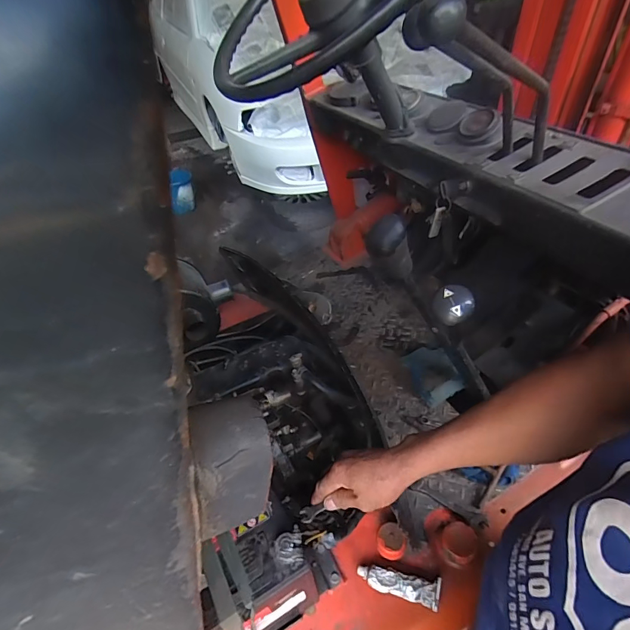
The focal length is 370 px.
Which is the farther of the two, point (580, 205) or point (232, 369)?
point (232, 369)

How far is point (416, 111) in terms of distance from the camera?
71.6 centimetres

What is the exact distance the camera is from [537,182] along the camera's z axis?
1.678 feet

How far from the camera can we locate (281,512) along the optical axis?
1.689 feet

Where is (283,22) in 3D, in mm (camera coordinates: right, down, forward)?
(-68, -632, 809)

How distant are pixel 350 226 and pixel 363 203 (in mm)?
109

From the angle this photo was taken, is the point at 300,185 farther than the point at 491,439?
Yes

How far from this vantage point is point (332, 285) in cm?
113.0

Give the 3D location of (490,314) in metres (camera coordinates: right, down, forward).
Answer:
(0.409, -0.002, 0.874)

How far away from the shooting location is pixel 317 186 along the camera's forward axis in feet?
6.426

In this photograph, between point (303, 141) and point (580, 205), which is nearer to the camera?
point (580, 205)

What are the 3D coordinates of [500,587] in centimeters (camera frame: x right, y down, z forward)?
(15.7, 23.2, 31.8)

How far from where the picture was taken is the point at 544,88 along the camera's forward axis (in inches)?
17.73

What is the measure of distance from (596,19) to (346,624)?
1.436 m

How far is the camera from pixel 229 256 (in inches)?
40.22

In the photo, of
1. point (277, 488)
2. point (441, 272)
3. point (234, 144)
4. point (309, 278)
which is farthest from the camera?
point (234, 144)

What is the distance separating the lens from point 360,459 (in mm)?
481

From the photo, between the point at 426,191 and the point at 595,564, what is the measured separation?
596 millimetres

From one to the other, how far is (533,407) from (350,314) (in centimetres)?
68.3

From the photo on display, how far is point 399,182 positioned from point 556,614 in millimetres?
698

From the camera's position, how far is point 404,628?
0.580 m

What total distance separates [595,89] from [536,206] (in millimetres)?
880

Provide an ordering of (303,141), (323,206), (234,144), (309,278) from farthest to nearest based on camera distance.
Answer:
1. (323,206)
2. (234,144)
3. (303,141)
4. (309,278)
